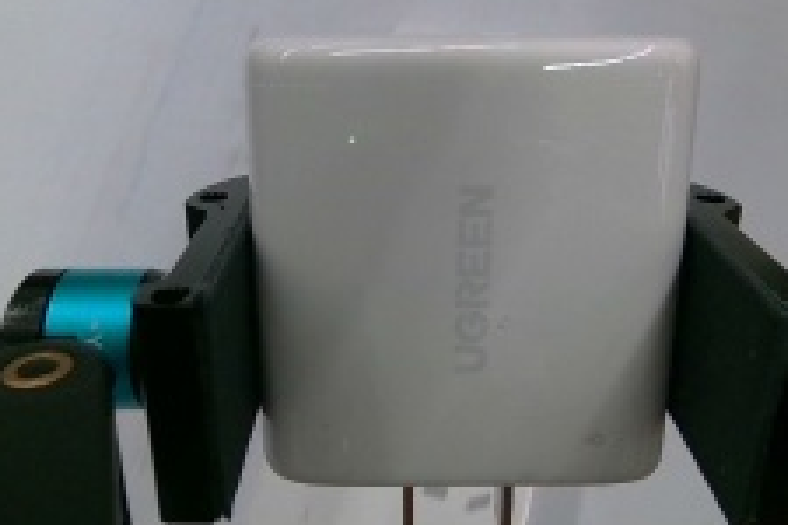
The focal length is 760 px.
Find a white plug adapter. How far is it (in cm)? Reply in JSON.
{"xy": [471, 166], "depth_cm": 8.2}
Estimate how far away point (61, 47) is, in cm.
31.8
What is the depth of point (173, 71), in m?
0.32
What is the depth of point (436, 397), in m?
0.09
